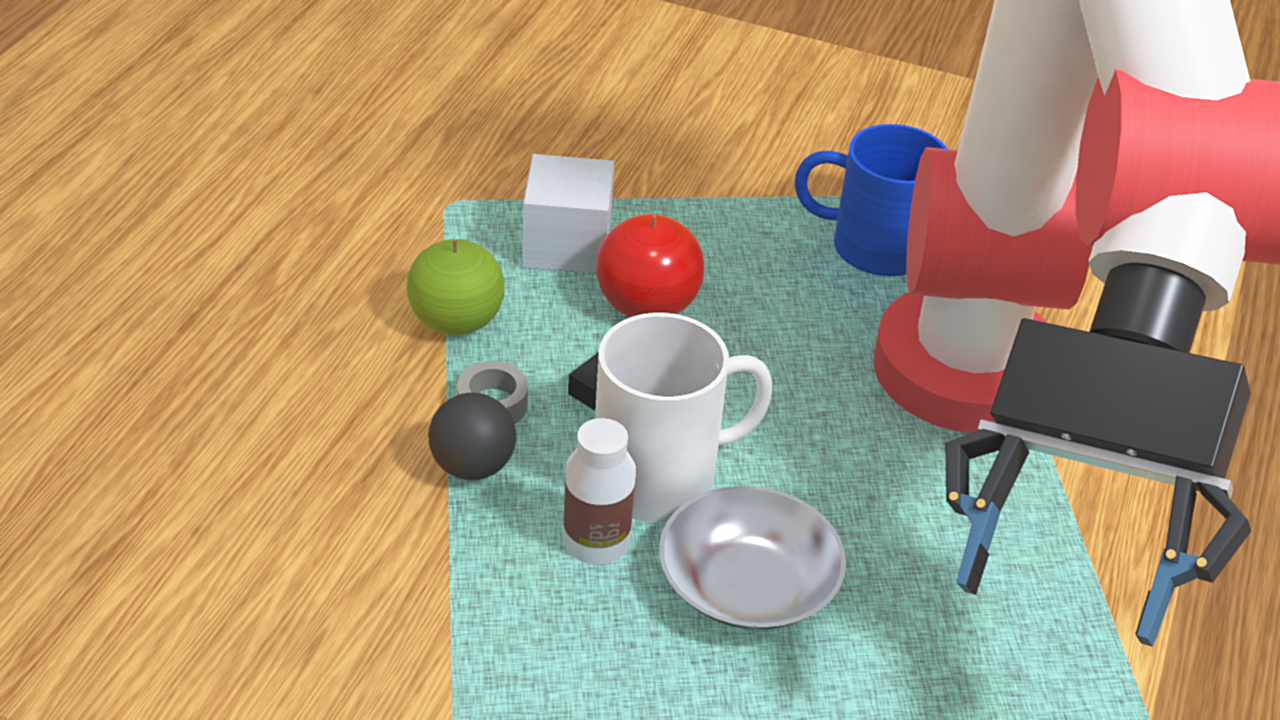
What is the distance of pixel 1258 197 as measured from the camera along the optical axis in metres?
0.90

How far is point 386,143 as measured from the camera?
1409 mm

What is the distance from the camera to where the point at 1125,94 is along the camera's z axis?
90.3cm

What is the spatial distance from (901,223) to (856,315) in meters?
0.08

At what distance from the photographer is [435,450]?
1.11 m

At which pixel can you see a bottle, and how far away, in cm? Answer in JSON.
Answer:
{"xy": [599, 494], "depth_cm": 104.7}

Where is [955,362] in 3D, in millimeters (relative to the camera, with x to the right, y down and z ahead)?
(215, 2, 1189)

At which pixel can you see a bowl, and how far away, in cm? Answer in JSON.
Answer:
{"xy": [752, 557], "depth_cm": 109.6}

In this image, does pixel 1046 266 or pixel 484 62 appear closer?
pixel 1046 266

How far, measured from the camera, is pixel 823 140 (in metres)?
1.45

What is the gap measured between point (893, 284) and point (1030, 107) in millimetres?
299

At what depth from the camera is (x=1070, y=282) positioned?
1.12 meters

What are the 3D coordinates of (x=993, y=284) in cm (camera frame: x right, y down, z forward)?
(22.8, -4.9, 112.6)

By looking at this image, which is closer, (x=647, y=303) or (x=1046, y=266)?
(x=1046, y=266)

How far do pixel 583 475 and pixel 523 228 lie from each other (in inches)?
11.30

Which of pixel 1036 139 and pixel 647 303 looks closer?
pixel 1036 139

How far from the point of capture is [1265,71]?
10.212 feet

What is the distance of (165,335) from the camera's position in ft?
4.01

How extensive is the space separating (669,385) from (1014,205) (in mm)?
248
